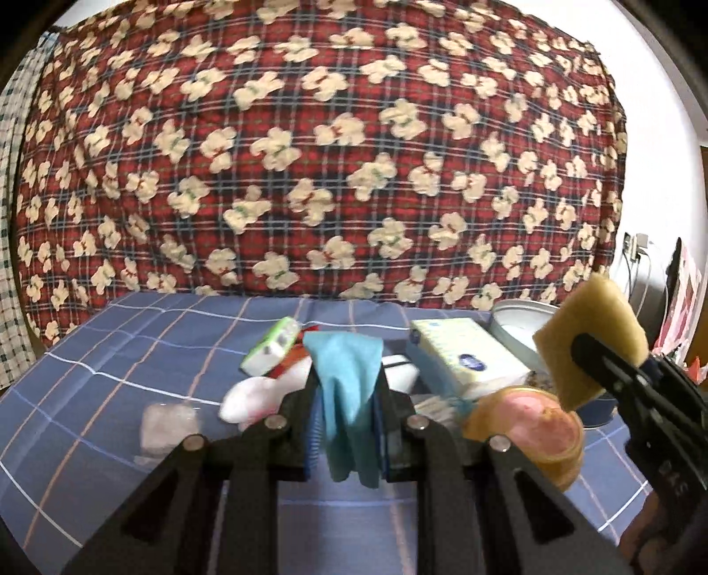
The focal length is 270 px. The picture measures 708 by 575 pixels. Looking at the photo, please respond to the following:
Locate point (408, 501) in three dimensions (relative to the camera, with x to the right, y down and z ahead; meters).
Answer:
(0.044, 0.142, 0.151)

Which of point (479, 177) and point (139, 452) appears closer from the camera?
point (139, 452)

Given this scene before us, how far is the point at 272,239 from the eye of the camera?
42.1 centimetres

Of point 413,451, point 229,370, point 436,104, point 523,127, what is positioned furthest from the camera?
point 523,127

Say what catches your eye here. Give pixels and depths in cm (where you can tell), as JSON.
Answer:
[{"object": "green-and-white pack", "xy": [272, 345], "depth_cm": 25.3}, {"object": "clear packet", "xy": [171, 427]}, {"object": "blue checked tabletop", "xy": [111, 354]}, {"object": "tissue pack", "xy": [465, 354], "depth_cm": 25.0}, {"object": "blue cloth", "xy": [348, 389], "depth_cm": 9.8}]

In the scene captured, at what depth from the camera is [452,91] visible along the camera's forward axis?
1.111 ft

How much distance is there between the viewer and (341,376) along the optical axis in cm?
10.0

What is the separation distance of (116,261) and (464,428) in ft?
2.165

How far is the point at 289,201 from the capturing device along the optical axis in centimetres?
39.8

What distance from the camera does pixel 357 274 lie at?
469 mm

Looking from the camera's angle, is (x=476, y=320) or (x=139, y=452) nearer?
(x=139, y=452)

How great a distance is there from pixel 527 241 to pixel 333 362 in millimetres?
582

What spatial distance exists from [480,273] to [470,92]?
365 mm

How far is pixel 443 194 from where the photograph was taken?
0.423 m

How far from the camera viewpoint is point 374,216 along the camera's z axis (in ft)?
1.401

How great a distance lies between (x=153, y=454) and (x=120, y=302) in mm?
382

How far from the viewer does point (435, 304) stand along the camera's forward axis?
52.5 cm

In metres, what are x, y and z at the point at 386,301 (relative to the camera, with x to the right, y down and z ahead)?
(0.077, -0.002, 0.511)
